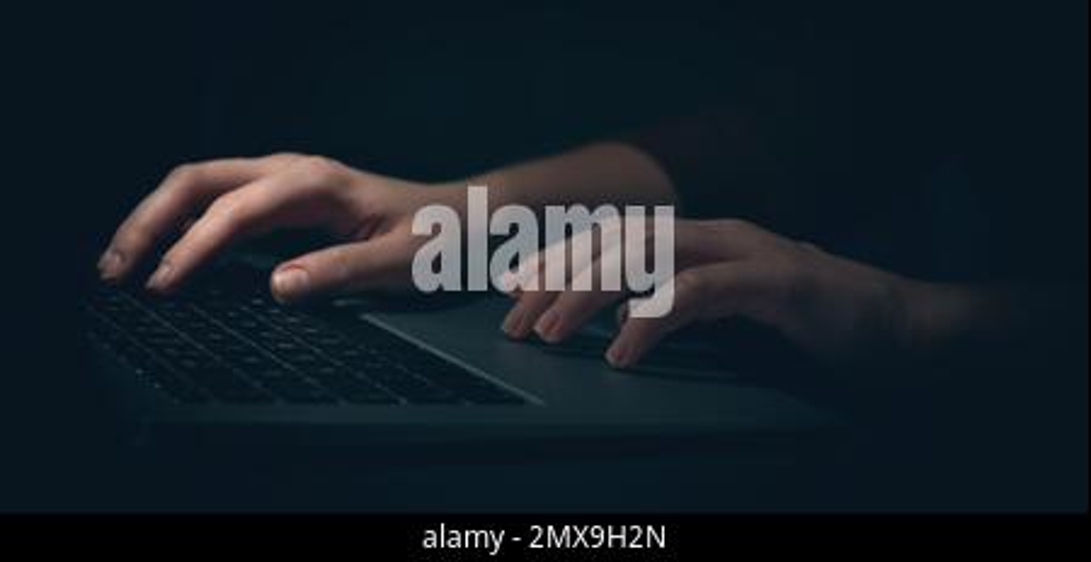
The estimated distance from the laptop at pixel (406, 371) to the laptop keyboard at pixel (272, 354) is 5 cm.
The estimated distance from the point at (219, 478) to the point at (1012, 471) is 29 cm.
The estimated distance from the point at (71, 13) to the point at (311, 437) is 15 cm.
